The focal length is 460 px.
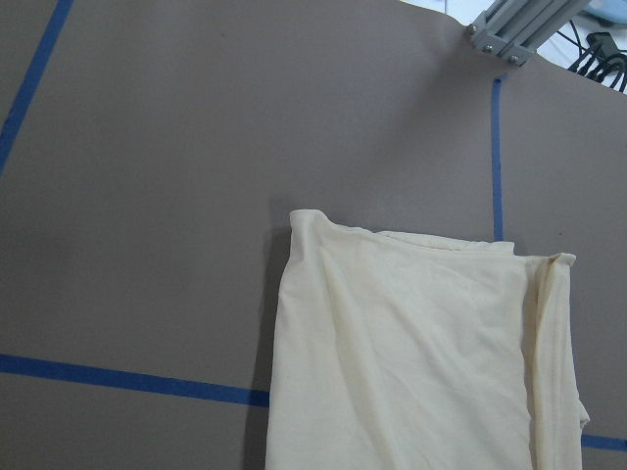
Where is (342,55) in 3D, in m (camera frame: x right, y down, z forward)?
(0.027, -0.171, 0.427)

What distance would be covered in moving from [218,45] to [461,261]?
27.8 cm

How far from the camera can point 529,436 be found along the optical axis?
0.36m

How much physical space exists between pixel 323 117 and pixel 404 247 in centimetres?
13.3

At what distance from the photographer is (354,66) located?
1.403ft

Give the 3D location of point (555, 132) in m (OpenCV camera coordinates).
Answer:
(0.262, -0.114, 0.493)

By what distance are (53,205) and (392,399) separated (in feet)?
0.90

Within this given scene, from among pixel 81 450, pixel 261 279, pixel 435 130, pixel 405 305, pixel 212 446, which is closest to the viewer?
pixel 81 450

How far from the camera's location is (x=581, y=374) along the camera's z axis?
402mm

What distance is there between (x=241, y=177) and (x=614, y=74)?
2.178 ft

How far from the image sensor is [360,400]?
1.071 ft

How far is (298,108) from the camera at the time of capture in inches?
15.46

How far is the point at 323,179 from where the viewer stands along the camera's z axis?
0.38 metres

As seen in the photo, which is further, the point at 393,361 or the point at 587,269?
the point at 587,269

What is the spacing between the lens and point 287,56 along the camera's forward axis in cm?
40.6

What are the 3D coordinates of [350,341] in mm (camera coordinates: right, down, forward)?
(27, 77, 339)

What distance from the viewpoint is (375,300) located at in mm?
359

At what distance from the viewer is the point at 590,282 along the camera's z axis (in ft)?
1.45

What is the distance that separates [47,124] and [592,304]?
48.7cm

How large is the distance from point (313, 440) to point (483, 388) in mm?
145

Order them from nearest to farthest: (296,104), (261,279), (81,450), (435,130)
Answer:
(81,450), (261,279), (296,104), (435,130)

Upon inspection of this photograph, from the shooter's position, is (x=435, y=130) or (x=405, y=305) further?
(x=435, y=130)

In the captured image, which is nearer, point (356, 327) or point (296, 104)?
point (356, 327)
